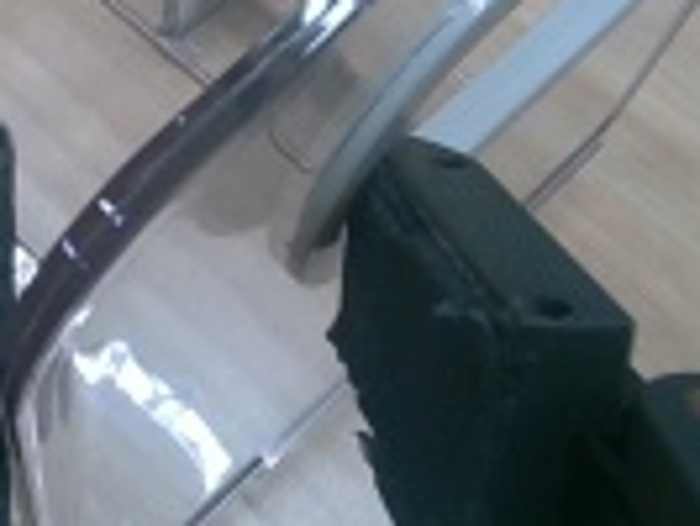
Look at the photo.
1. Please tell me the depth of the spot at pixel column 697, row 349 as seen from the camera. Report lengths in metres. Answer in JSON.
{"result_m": 0.238}
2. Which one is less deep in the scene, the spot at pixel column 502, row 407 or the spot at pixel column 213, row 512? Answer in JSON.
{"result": "spot at pixel column 502, row 407"}
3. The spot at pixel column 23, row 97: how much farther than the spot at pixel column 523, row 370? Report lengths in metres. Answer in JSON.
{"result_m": 0.160}
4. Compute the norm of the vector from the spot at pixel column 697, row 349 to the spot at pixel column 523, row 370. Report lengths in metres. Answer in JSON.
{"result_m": 0.169}
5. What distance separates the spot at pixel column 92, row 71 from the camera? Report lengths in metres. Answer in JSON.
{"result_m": 0.243}
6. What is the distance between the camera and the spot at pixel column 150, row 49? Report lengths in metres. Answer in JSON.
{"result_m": 0.247}
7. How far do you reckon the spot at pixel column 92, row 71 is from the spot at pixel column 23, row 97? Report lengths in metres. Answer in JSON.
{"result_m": 0.016}
